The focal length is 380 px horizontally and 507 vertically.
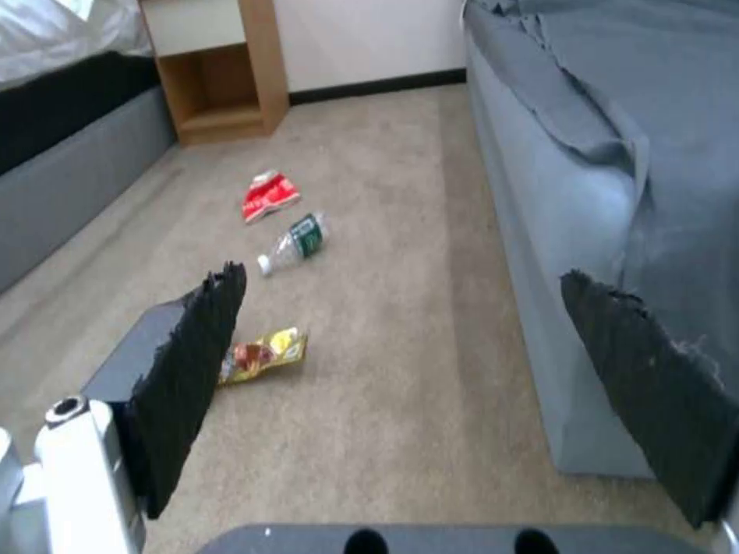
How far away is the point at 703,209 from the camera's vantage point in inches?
10.62

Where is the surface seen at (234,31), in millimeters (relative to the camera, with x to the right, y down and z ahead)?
(-501, -683, 1408)

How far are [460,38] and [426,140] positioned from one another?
562 mm

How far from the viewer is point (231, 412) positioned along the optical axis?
2.051ft

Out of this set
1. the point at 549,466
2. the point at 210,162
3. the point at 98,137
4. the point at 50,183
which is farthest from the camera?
the point at 210,162

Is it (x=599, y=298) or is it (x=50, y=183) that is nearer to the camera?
(x=599, y=298)

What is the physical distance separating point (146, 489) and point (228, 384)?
0.63 metres

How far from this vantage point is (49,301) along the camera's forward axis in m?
0.93

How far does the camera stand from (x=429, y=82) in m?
1.72

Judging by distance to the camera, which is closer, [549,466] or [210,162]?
[549,466]

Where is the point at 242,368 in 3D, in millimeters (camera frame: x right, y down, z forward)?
(-226, 123, 674)

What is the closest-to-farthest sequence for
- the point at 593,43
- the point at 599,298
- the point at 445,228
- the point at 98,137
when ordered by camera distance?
1. the point at 599,298
2. the point at 593,43
3. the point at 445,228
4. the point at 98,137

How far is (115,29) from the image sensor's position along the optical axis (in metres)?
1.30

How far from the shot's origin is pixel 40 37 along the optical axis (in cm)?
106.7

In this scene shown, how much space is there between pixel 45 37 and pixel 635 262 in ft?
4.81

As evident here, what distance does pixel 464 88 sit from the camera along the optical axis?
1.65 meters

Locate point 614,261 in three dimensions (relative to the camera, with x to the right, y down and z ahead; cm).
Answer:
(19.1, -0.9, 29.3)

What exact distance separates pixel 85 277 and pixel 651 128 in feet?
3.90

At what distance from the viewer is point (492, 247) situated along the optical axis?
83.5 cm

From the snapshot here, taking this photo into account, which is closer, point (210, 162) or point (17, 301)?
point (17, 301)

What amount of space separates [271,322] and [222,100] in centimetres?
135.3

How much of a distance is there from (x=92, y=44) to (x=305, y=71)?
820 millimetres

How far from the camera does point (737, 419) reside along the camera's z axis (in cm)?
6.8
